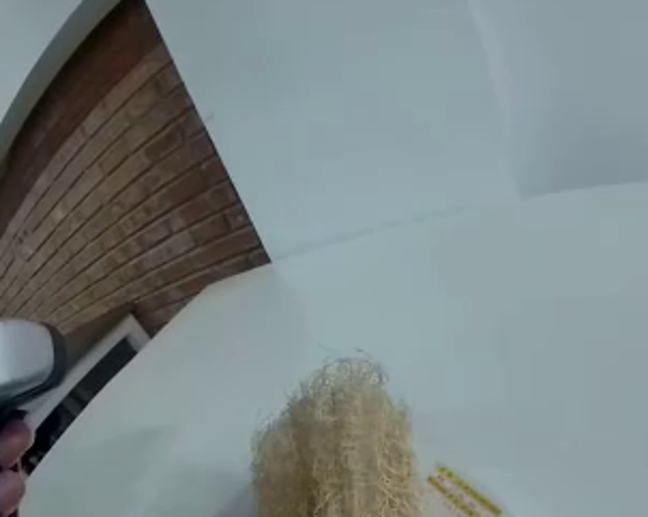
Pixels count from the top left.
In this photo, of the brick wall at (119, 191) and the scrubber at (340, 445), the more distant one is the brick wall.
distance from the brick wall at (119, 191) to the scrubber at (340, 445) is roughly 95.7 cm
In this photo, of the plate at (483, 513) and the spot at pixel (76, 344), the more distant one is the spot at pixel (76, 344).
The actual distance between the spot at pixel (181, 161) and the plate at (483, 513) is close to 83.4 cm.
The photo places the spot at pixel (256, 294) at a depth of 44.1 cm.
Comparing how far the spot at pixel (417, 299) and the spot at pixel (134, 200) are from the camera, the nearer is the spot at pixel (417, 299).
